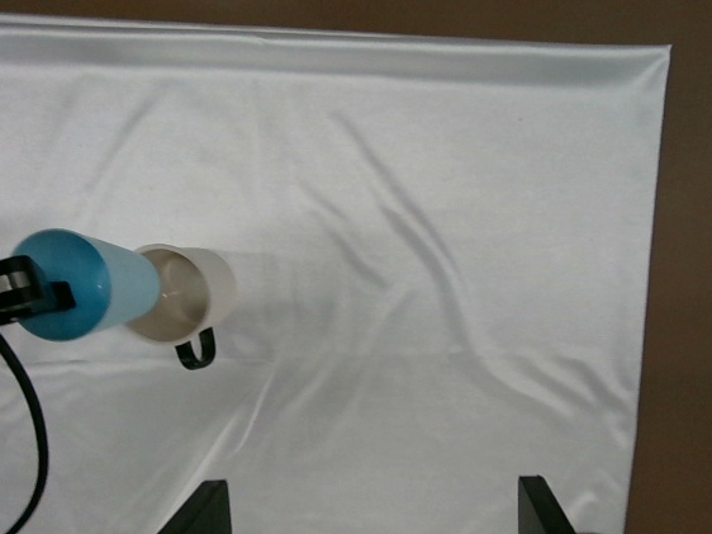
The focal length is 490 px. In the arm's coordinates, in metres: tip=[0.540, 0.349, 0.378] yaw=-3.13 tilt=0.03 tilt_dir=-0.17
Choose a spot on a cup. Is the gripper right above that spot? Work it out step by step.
Cup: pixel (76, 287)
Where the gripper would land: (404, 321)
Error right in the image: about -0.193 m
Error up in the image: about 0.060 m
Image right, in the arm's axes = (cos(yaw), sin(yaw)) = (cos(-3.13), sin(-3.13)) = (-1.000, -0.012)
Image up, in the arm's axes = (-sin(yaw), cos(yaw)) = (0.012, -1.000)
Move = error right * image right + error up * image up = -0.193 * (-1.000, -0.012) + 0.060 * (0.012, -1.000) = (0.194, -0.058) m
Goal = tip + move = (0.540, 0.349) + (0.194, -0.058) = (0.734, 0.291) m
Length of the move = sqrt(0.194^2 + (-0.058)^2) = 0.202 m
Lined up (within 0.02 m)? 0.202 >= 0.02, so no
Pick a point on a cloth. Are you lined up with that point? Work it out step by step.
Cloth: pixel (444, 192)
Where the gripper would land: (404, 321)
Error right in the image: about 0.045 m
Error up in the image: about 0.140 m
Image right, in the arm's axes = (cos(yaw), sin(yaw)) = (cos(-3.13), sin(-3.13)) = (-1.000, -0.012)
Image up, in the arm's axes = (-sin(yaw), cos(yaw)) = (0.012, -1.000)
Move = error right * image right + error up * image up = 0.045 * (-1.000, -0.012) + 0.140 * (0.012, -1.000) = (-0.043, -0.141) m
Goal = tip + move = (0.540, 0.349) + (-0.043, -0.141) = (0.497, 0.208) m
Length of the move = sqrt((-0.043)^2 + (-0.141)^2) = 0.147 m
Lined up (within 0.02 m)? 0.147 >= 0.02, so no
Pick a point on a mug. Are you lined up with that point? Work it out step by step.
Mug: pixel (191, 294)
Where the gripper would land: (404, 321)
Error right in the image: about -0.229 m
Error up in the image: about 0.036 m
Image right, in the arm's axes = (cos(yaw), sin(yaw)) = (cos(-3.13), sin(-3.13)) = (-1.000, -0.012)
Image up, in the arm's axes = (-sin(yaw), cos(yaw)) = (0.012, -1.000)
Move = error right * image right + error up * image up = -0.229 * (-1.000, -0.012) + 0.036 * (0.012, -1.000) = (0.229, -0.033) m
Goal = tip + move = (0.540, 0.349) + (0.229, -0.033) = (0.769, 0.316) m
Length of the move = sqrt(0.229^2 + (-0.033)^2) = 0.231 m
Lined up (within 0.02 m)? 0.231 >= 0.02, so no
